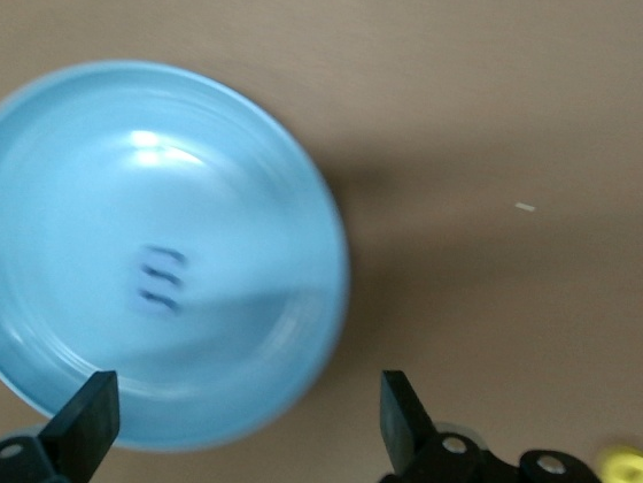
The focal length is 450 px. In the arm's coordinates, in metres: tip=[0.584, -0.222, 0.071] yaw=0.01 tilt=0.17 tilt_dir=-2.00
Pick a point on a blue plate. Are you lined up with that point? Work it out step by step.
Blue plate: at (139, 227)
Spot straight below the gripper: (269, 299)
Error right in the image ≈ -0.067 m
Error up in the image ≈ 0.039 m
Image right, in the arm's axes = (cos(yaw), sin(yaw)) = (cos(0.01), sin(0.01)) = (1.000, 0.010)
Image up, in the arm's axes = (-sin(yaw), cos(yaw)) = (-0.010, 1.000)
Move = error right · image right + error up · image up = -0.067 · (1.000, 0.010) + 0.039 · (-0.010, 1.000) = (-0.067, 0.038) m
Target = tip + move = (0.584, -0.222) + (-0.067, 0.038) = (0.517, -0.184) m
Distance to move = √((-0.067)² + 0.038²) = 0.077 m
Lined up (within 0.02 m)? 0.077 ≥ 0.02, so no
